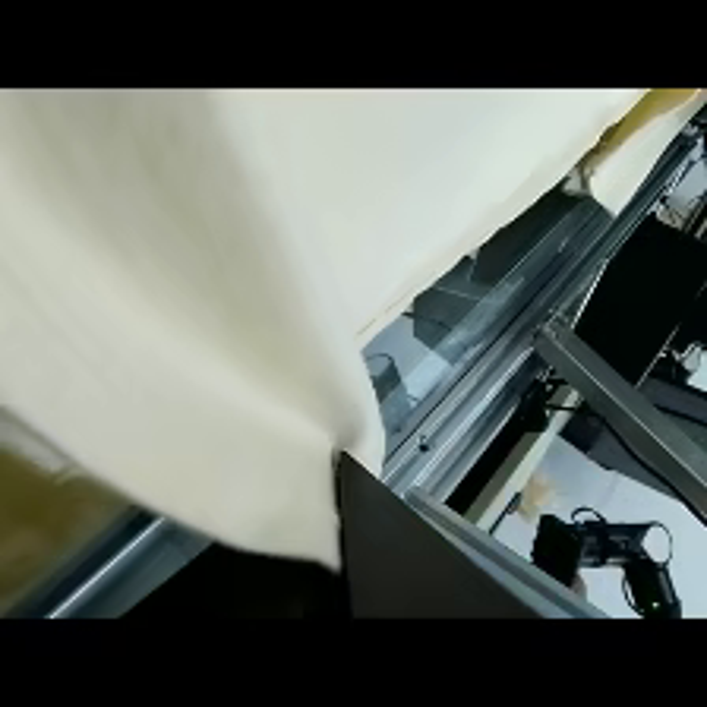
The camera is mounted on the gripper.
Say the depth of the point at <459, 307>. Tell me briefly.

The camera is 37.9cm from the point at <459, 307>.

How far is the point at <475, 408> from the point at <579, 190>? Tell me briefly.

Best guess: 14.3cm.

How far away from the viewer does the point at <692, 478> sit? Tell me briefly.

I'd say 44.3cm.

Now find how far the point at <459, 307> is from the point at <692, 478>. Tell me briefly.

Estimated: 18.7cm.

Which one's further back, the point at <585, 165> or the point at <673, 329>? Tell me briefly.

It would be the point at <673, 329>.

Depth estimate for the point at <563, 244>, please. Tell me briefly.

It's about 48.3cm away.

